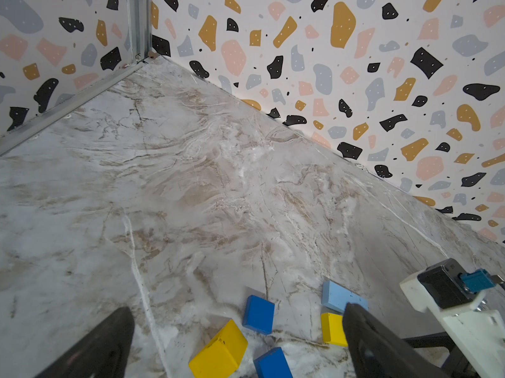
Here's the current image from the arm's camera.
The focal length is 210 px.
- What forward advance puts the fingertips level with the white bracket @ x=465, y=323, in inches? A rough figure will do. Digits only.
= 2
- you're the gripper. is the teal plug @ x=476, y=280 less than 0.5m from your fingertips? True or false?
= True
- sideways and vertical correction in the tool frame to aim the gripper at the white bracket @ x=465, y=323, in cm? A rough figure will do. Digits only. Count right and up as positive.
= (20, -9)
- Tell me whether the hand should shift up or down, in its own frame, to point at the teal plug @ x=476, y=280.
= down
